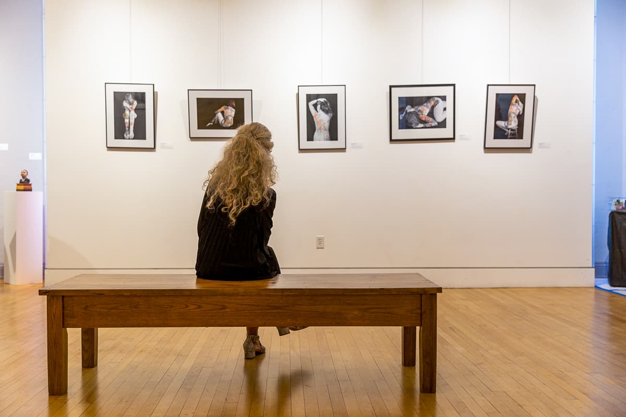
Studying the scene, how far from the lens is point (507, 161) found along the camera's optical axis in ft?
19.9

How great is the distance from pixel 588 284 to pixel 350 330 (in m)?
3.51

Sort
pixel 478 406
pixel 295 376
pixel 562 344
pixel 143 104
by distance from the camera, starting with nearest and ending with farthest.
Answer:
pixel 478 406 → pixel 295 376 → pixel 562 344 → pixel 143 104

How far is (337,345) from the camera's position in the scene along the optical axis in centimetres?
373

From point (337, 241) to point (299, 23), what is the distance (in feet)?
8.56

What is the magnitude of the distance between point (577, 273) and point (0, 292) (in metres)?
6.66

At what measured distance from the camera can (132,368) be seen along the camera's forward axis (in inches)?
125

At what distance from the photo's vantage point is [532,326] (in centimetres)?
424

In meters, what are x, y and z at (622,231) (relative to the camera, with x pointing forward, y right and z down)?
(6.09, 3.71, 0.28)

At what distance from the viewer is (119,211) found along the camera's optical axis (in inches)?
236

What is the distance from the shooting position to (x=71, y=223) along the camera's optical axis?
5.98 metres

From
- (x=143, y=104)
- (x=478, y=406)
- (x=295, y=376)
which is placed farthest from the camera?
(x=143, y=104)

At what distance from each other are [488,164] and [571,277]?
166 centimetres

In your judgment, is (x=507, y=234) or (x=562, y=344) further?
(x=507, y=234)

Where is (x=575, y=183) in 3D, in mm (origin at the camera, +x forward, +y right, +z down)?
(6082, 3137, -297)

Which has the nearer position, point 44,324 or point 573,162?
point 44,324

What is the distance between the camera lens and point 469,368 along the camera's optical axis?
3178 mm

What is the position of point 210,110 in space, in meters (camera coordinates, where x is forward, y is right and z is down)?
(5.94, -1.20, -1.15)

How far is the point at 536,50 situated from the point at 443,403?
4906mm

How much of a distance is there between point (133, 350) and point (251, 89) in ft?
11.3

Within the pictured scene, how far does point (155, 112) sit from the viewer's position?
5.99 meters

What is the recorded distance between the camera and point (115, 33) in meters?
5.96

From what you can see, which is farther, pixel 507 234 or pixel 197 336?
pixel 507 234
